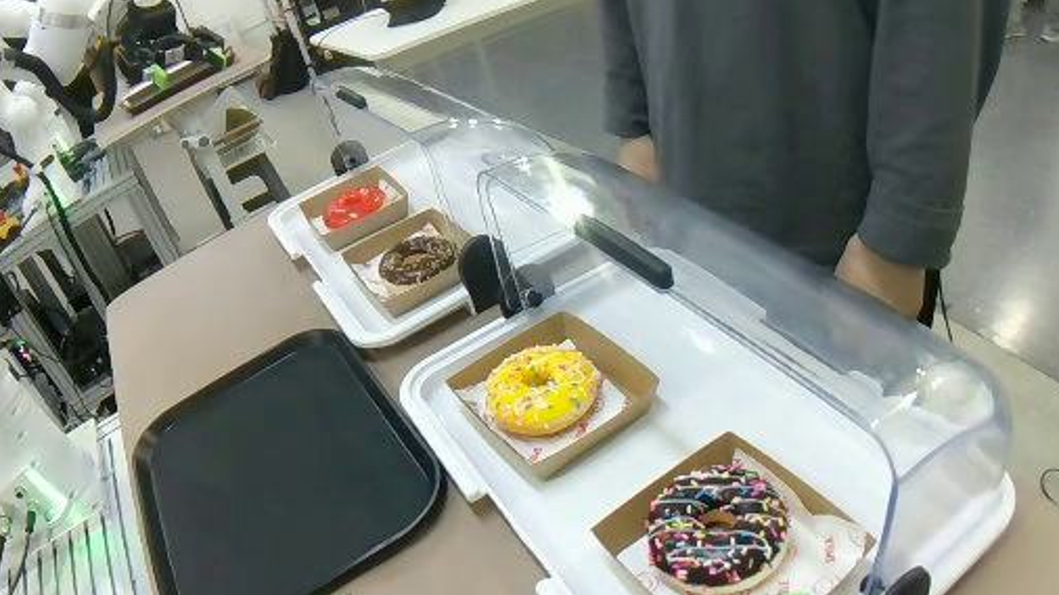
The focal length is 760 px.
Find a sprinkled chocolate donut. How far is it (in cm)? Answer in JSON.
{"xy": [720, 520], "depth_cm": 45.9}
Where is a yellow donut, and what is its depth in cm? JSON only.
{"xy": [543, 386], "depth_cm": 60.5}
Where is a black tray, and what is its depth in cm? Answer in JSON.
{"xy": [287, 470], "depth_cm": 65.4}
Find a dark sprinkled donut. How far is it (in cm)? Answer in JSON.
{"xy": [417, 258], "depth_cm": 81.8}
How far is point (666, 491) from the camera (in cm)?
49.3
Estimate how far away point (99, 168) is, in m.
2.193
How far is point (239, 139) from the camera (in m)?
2.668
